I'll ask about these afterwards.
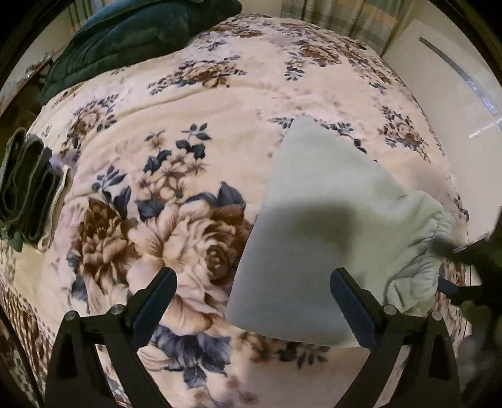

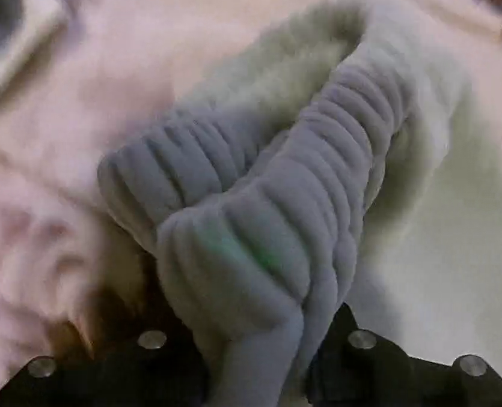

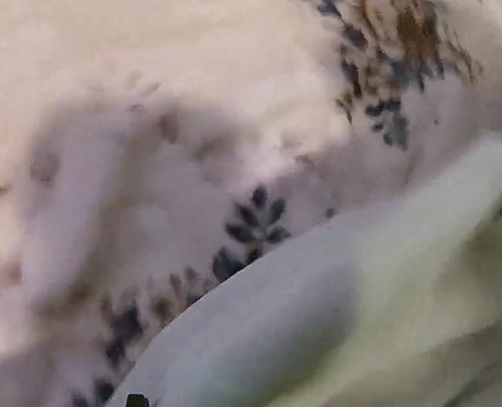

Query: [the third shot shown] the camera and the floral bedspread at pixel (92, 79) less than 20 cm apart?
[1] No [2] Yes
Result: 1
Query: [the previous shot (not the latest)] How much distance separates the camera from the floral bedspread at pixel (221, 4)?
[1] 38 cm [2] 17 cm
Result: 2
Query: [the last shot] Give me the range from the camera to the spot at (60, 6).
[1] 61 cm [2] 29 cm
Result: 2
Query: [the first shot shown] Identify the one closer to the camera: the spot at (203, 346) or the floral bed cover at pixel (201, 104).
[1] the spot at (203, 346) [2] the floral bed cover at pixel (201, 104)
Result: 1
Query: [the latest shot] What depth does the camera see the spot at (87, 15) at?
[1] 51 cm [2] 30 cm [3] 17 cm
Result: 2
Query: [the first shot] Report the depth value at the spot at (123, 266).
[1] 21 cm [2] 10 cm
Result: 1
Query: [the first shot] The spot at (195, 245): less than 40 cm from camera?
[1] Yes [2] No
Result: 1
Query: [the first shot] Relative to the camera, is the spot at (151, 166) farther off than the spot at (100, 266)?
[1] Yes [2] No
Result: 1
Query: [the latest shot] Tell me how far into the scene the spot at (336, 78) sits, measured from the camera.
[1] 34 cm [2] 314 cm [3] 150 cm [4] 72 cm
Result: 1
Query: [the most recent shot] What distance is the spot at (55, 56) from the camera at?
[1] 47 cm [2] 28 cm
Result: 2
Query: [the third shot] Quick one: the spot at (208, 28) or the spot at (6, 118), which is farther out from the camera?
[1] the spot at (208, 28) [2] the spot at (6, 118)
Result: 1
